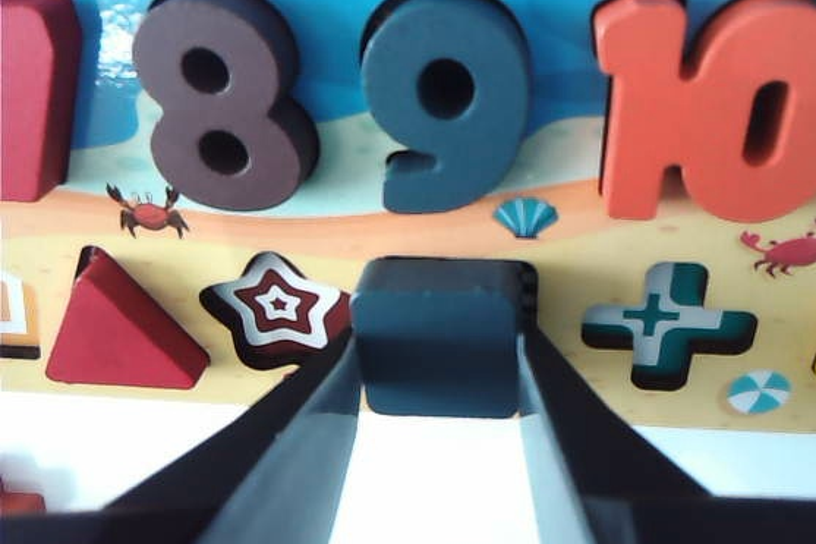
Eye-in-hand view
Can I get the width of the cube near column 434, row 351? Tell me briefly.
The cube near column 434, row 351 is roughly 1.2 inches across.
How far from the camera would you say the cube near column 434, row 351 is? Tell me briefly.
Looking through the camera, the cube near column 434, row 351 is about 4.8 inches away.
